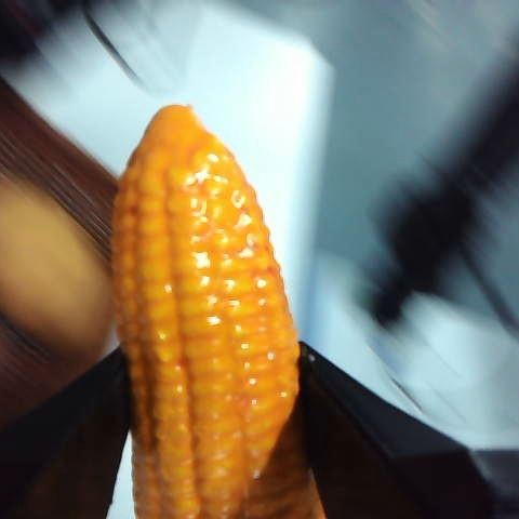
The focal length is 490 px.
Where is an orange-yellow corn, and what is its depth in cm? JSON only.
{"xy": [201, 325], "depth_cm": 10.7}
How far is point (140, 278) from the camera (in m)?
0.111
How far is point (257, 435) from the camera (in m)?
0.108
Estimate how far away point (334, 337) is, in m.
0.502
